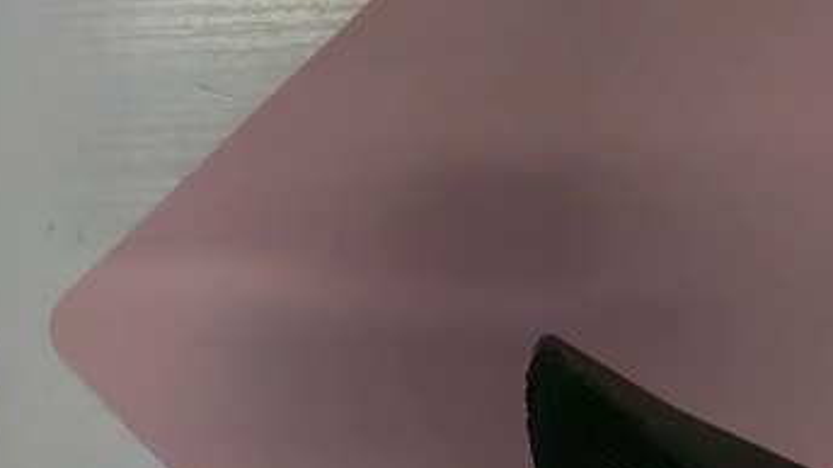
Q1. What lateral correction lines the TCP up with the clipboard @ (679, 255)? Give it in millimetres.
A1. right 110

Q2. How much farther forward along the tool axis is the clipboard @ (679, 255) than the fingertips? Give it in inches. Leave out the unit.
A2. 3.0

